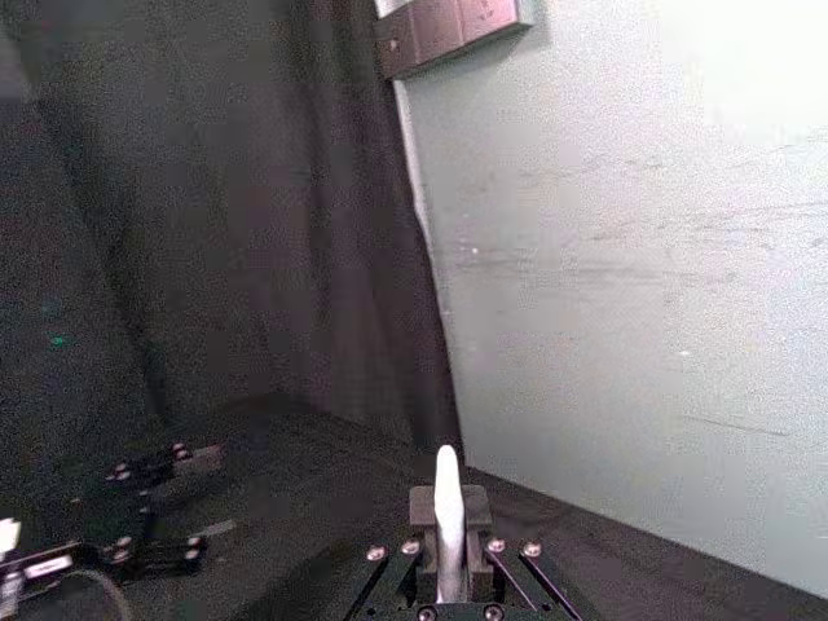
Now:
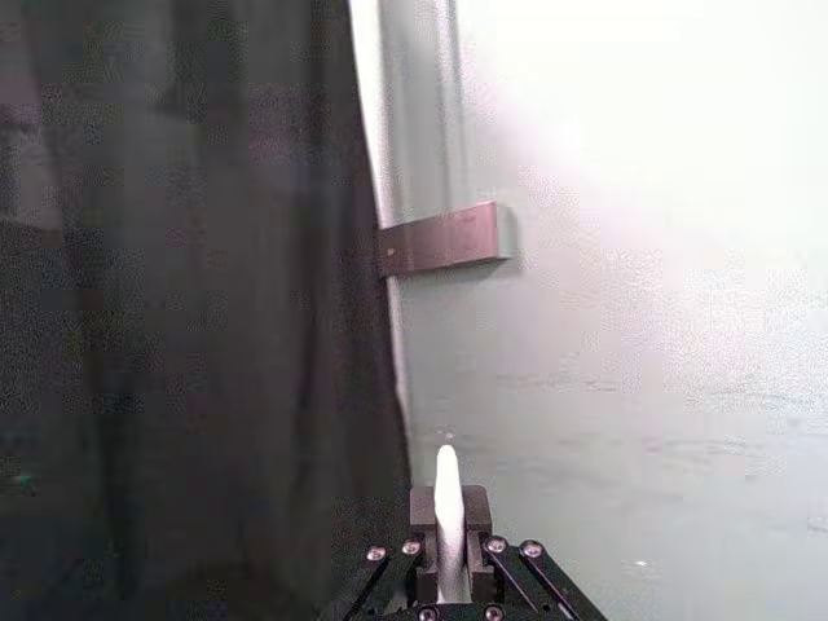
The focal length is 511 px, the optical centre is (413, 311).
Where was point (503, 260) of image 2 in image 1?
[528, 28]
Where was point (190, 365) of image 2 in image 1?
[188, 191]
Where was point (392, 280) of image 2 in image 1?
[399, 82]
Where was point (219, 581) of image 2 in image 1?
[253, 405]
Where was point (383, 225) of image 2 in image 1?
[383, 12]
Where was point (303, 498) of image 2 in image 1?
[328, 327]
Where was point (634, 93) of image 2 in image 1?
out of view
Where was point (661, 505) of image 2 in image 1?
[710, 288]
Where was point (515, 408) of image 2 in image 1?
[545, 207]
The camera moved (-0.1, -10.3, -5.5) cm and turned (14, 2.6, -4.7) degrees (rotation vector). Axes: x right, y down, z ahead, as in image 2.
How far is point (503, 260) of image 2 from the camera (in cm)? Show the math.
Same point in image 1: (528, 28)
Lens distortion: small
With the camera's turn undone = (528, 28) rotated by (-14, -2.6, 4.7) degrees = (510, 184)
Parallax in y = 184 - 260 = -76 px
Pixels from centre = 184 - 311 = -127 px
Depth = (focal length * move down - pixels from centre * move ahead) / parallax = (511 * (-10.3) - (-127) * (-5.5)) / (-76) = (-5263.3 - 698.5) / (-76) = -5961.8 / (-76) = 78.4 cm
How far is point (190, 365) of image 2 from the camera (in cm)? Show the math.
Same point in image 1: (188, 191)
Lens distortion: small
With the camera's turn undone = (188, 191) rotated by (-14, -2.6, 4.7) degrees = (173, 298)
Parallax in y = 298 - 365 = -67 px
Pixels from centre = 298 - 311 = -13 px
Depth = (focal length * move down - pixels from centre * move ahead) / parallax = (511 * (-10.3) - (-13) * (-5.5)) / (-67) = (-5263.3 - 71.5) / (-67) = -5334.8 / (-67) = 79.6 cm
